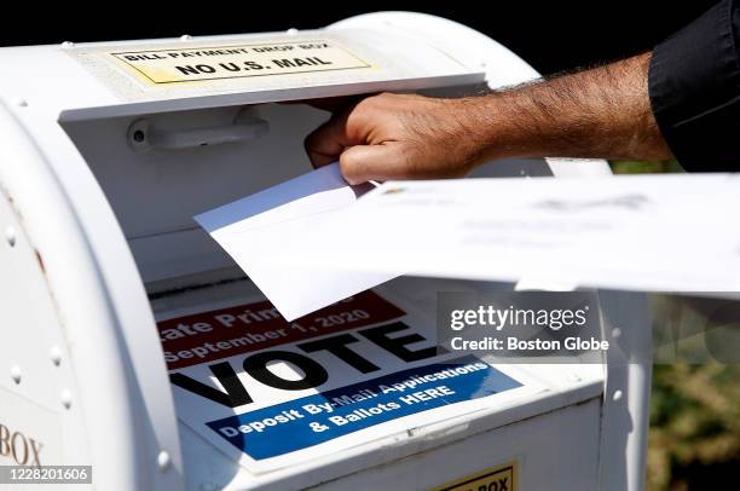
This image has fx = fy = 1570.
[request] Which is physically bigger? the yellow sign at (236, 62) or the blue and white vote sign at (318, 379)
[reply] blue and white vote sign
